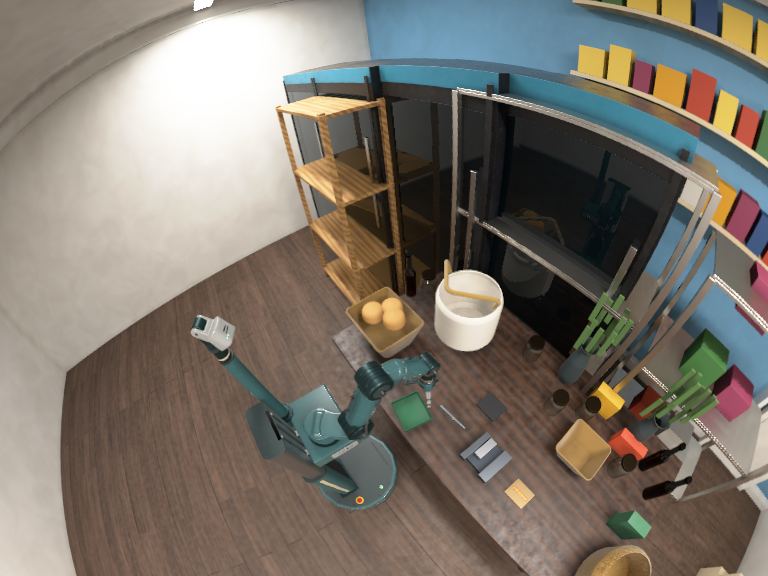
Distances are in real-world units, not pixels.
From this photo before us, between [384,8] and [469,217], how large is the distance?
291.4 cm

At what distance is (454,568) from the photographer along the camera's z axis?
1233 mm

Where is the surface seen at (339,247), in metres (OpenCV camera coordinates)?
(-0.362, -0.330, 2.375)

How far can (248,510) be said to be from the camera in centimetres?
158.0

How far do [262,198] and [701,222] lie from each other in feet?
12.695

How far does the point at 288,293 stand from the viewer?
3.088 metres

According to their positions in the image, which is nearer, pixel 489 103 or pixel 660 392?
pixel 489 103

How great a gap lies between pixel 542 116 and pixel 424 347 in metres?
1.236

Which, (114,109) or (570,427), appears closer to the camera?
(570,427)

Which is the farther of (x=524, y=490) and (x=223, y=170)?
(x=223, y=170)

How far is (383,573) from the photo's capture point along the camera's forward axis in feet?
4.130

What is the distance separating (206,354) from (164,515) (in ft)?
5.517

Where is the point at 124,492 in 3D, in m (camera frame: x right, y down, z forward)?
(-2.442, 1.925, 1.518)

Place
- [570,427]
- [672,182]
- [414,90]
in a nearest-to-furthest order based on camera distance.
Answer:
[672,182]
[570,427]
[414,90]

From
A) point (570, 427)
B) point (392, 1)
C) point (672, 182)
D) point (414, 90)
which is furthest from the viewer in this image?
point (392, 1)

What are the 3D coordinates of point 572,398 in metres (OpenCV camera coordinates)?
(0.949, 0.556, 1.208)

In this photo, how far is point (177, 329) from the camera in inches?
113.61

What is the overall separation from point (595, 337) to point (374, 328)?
3.731 feet

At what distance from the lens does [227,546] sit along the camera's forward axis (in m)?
1.355

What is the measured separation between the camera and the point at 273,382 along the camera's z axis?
2.353m

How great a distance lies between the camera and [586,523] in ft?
2.539

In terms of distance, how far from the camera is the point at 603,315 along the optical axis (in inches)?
37.98

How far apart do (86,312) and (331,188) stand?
12.229ft
